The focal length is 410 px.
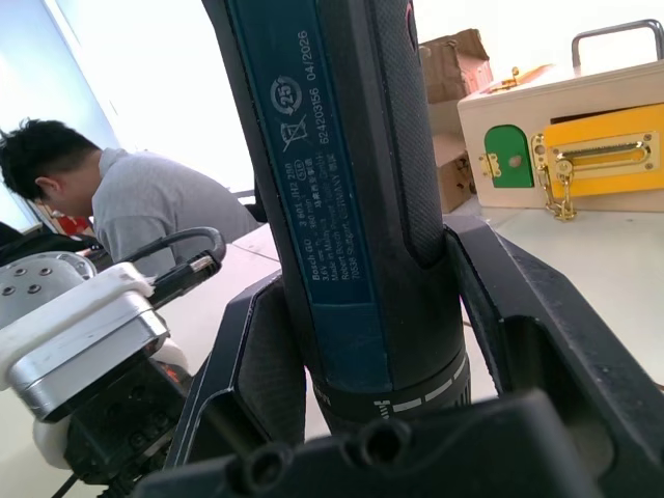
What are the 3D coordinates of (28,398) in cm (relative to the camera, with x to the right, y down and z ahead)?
(-8.5, 4.3, 11.3)

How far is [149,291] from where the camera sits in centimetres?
13.9

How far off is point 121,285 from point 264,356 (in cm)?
7.9

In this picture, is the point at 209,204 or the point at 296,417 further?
the point at 209,204

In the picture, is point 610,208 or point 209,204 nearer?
point 610,208

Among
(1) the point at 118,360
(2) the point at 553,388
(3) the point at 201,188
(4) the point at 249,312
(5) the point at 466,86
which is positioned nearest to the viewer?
(2) the point at 553,388

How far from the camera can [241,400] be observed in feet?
0.204

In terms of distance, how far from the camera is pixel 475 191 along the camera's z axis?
1.690ft

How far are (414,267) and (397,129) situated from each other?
0.94 inches

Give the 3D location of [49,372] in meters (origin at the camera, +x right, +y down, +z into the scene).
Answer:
(-0.081, 0.037, 0.115)

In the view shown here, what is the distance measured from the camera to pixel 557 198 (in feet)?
1.317

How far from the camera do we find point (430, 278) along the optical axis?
0.245 feet

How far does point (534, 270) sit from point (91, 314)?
123 millimetres

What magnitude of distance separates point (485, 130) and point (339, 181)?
1.355 feet

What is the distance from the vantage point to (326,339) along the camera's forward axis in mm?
79

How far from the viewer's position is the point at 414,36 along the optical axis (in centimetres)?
6.7

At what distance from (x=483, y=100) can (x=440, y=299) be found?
40.0 cm

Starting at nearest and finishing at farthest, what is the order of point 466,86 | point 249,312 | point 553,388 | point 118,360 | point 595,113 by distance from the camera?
1. point 553,388
2. point 249,312
3. point 118,360
4. point 595,113
5. point 466,86

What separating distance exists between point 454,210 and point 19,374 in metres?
0.461

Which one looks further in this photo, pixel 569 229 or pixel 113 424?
pixel 569 229

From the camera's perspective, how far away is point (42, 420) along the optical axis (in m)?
0.115

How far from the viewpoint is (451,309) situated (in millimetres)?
79

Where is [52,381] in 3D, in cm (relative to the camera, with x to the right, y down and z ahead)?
(-7.9, 3.9, 11.5)
